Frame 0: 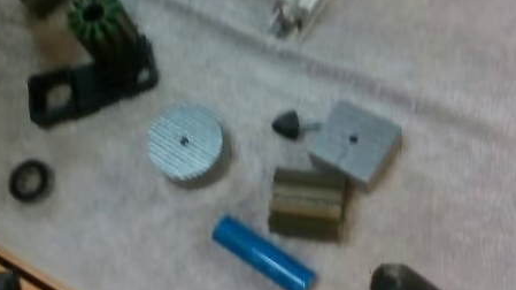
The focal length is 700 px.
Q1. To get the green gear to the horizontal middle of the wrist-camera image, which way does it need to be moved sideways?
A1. right

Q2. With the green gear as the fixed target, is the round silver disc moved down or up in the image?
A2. up

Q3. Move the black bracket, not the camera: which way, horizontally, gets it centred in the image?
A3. right

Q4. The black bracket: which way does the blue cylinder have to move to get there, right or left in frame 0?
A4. left

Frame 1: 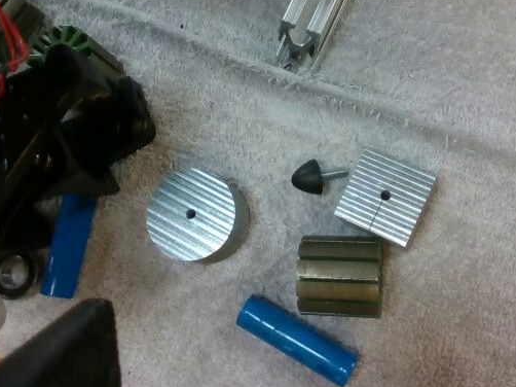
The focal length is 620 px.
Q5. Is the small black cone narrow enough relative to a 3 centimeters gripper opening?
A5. yes

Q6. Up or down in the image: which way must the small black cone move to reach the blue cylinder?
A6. down

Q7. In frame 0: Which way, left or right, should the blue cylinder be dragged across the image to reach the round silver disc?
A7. left

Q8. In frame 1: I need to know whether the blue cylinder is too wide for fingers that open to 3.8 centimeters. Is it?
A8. no

